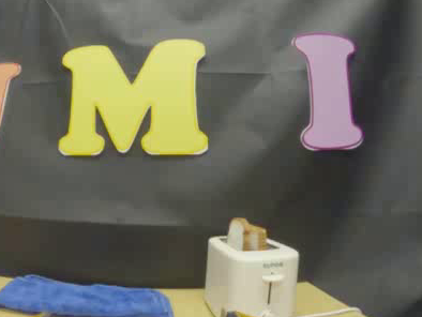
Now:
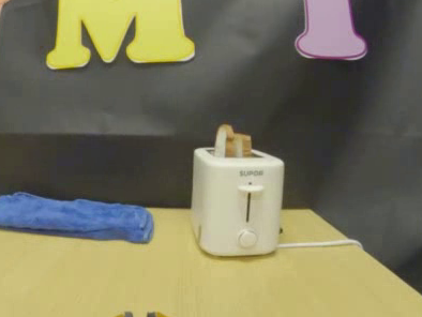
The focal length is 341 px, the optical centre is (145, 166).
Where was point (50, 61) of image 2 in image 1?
[63, 147]
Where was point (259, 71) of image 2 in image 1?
[267, 164]
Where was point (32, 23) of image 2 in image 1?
[43, 102]
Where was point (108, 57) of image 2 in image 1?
[123, 147]
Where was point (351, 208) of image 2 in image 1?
[347, 278]
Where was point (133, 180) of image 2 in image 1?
[146, 264]
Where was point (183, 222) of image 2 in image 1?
[198, 302]
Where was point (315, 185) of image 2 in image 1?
[313, 262]
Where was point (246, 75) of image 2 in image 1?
[255, 166]
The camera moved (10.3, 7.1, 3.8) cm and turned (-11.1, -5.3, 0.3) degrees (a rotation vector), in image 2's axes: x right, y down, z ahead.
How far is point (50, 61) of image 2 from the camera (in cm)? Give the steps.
Same point in image 1: (63, 147)
Lens distortion: too large to triangulate
Estimated depth ≈ 77.5 cm
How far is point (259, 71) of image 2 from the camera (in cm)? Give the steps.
Same point in image 1: (267, 164)
Lens distortion: too large to triangulate
Estimated depth ≈ 63.7 cm
